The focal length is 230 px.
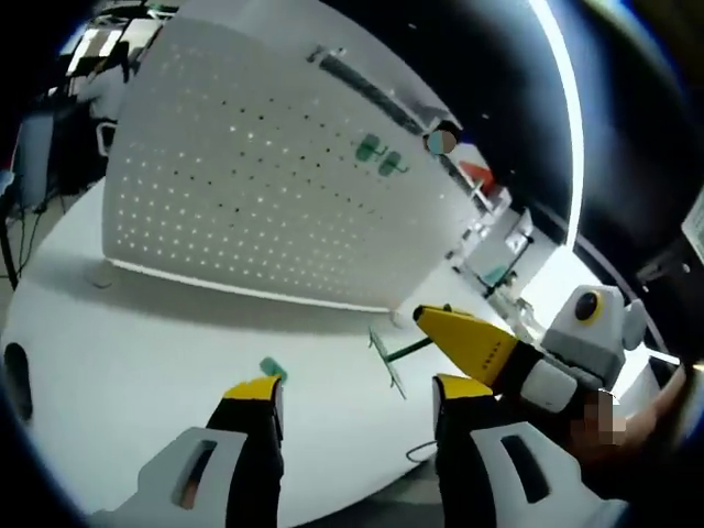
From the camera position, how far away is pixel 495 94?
1.80 m

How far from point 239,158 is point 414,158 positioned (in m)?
0.27

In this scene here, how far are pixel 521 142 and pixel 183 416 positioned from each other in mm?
3897

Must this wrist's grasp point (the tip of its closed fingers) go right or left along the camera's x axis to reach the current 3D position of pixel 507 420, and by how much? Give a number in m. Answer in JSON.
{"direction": "right", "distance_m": 0.057}

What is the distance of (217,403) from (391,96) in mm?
2665

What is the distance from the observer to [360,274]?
0.49 metres

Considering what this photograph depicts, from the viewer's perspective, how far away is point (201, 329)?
281 mm

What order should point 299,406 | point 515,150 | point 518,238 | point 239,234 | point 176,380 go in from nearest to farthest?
point 176,380
point 299,406
point 239,234
point 518,238
point 515,150

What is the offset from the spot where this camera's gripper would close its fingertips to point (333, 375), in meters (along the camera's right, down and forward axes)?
(-0.034, 0.130, 0.243)

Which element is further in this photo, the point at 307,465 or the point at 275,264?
the point at 275,264

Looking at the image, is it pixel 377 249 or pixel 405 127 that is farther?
pixel 405 127

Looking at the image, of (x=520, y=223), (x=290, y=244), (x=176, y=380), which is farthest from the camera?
(x=520, y=223)

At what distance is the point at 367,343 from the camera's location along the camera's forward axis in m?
0.49

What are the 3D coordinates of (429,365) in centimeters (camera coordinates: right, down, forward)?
(19.4, 25.3, 55.5)

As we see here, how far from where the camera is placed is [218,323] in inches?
12.18

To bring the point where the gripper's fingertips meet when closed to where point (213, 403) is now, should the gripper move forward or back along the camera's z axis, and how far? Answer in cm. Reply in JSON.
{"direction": "forward", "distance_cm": 8.8}

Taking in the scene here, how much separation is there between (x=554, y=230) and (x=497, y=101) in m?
3.61

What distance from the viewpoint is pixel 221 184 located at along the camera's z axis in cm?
25.6

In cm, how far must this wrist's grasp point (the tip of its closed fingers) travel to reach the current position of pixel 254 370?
23.6

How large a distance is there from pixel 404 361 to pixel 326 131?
489 millimetres

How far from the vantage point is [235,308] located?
0.35 metres

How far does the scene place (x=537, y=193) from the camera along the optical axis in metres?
3.26

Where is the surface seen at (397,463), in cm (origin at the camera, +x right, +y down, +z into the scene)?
(6.7, 30.8, 27.2)

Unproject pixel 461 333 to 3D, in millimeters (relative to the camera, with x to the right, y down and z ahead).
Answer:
(48, 29, 96)

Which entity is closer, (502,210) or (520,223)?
(520,223)

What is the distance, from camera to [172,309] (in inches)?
10.48

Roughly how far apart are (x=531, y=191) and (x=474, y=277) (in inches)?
116.93
